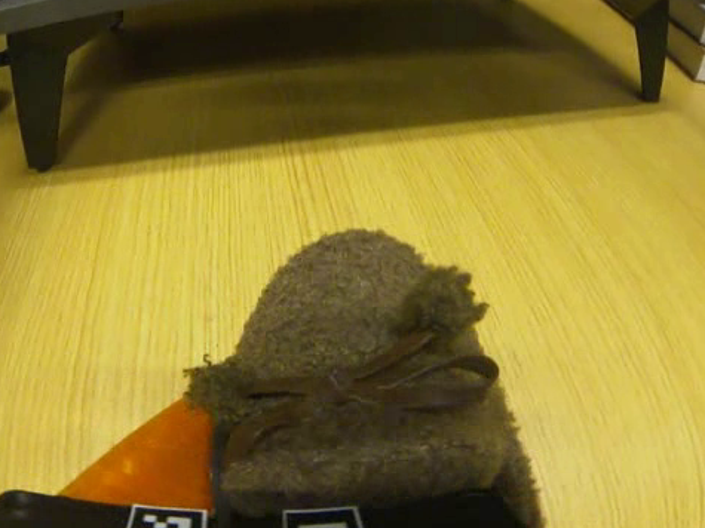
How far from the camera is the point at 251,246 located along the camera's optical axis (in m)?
0.22

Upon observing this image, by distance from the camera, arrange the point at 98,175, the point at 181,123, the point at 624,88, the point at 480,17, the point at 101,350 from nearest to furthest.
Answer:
the point at 101,350 < the point at 98,175 < the point at 181,123 < the point at 624,88 < the point at 480,17

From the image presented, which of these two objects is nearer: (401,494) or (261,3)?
(401,494)

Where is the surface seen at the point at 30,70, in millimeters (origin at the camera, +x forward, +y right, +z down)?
(194, -174, -115)

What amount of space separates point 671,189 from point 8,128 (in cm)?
46.5

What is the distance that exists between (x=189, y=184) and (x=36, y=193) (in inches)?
3.86

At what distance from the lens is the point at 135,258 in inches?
8.29

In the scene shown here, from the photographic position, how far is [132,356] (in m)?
0.18

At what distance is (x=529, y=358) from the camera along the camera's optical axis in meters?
0.19

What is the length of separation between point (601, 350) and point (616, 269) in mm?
52

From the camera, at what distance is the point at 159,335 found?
0.614 ft

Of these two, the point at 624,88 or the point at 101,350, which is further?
the point at 624,88

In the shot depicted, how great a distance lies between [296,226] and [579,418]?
165 millimetres

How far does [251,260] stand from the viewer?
0.703 ft

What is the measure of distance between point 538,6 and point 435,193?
36.8 centimetres

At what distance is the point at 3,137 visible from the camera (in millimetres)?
262

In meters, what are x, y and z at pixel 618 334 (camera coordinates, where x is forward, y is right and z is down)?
(0.193, 0.123, 0.042)

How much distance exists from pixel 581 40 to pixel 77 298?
1.557ft

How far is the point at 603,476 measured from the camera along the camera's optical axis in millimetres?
153

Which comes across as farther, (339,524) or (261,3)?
(261,3)

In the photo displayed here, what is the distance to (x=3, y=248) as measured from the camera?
0.674ft

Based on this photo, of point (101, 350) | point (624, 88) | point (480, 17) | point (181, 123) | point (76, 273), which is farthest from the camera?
point (480, 17)

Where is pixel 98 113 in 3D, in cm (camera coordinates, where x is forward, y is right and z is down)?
(28.0, -17.6, -11.6)
